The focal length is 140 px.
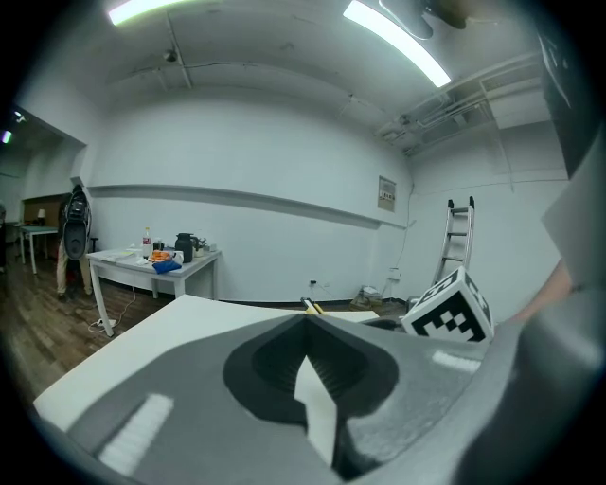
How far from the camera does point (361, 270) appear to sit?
6.972 feet

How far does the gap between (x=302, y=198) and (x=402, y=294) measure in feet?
7.87

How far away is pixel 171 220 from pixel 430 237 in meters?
3.62

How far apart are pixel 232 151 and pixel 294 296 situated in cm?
197.6

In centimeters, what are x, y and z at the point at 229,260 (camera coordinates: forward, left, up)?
(158.0, 88.3, -21.7)

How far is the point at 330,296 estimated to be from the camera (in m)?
2.04

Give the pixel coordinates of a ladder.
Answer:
[458, 232]

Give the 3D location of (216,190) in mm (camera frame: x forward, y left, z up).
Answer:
(1437, 1003, 596)

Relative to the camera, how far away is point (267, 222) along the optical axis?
1667 millimetres

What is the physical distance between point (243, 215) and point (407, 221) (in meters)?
2.62

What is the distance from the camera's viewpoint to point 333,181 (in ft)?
5.70

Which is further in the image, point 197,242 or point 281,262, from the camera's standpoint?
point 281,262

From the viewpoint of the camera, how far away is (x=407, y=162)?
2096 millimetres

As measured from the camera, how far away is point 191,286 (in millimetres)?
1421

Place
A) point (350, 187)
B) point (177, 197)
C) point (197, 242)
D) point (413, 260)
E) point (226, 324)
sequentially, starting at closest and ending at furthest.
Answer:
point (226, 324) → point (197, 242) → point (177, 197) → point (350, 187) → point (413, 260)

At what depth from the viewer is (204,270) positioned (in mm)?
1454

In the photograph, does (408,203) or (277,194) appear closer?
(277,194)

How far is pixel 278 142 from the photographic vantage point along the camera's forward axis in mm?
1496
